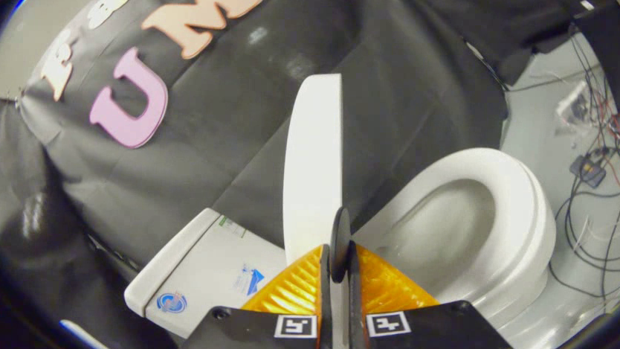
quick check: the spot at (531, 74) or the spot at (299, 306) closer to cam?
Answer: spot at (299, 306)
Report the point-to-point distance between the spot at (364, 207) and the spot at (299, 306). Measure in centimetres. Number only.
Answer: 61.7
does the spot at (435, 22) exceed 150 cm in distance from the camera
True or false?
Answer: False.
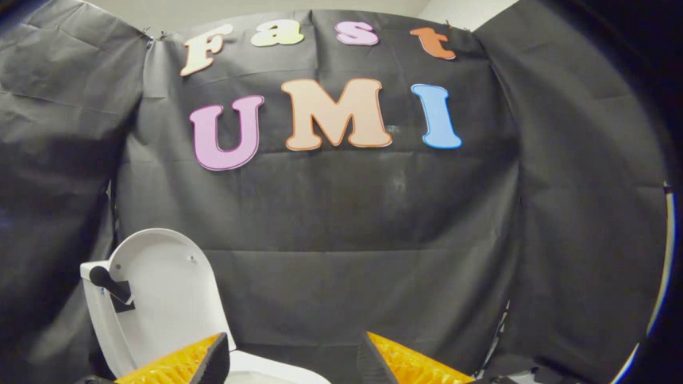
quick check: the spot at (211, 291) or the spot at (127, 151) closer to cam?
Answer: spot at (211, 291)
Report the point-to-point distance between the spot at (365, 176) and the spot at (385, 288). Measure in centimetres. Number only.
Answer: 40.1
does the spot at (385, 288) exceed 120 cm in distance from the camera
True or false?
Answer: False.
